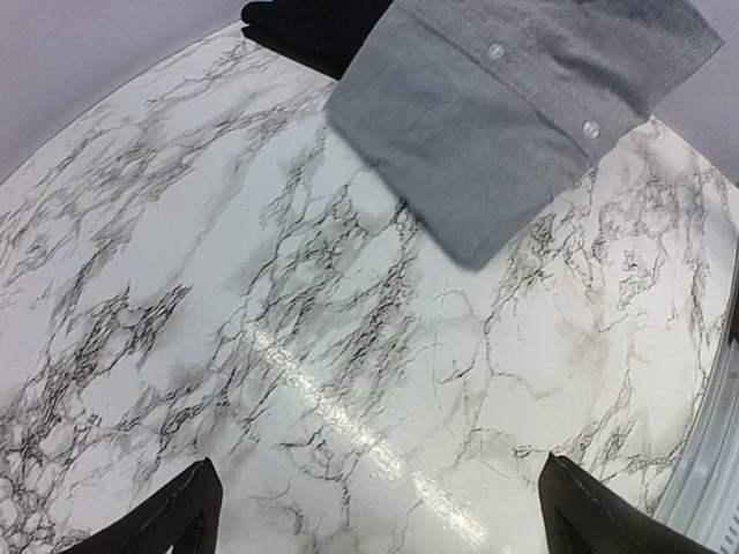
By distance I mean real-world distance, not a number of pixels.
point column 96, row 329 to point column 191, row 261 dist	0.097 metres
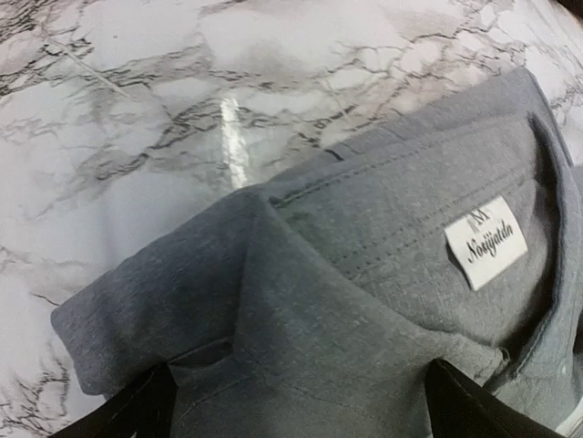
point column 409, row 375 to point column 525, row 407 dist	0.071 metres
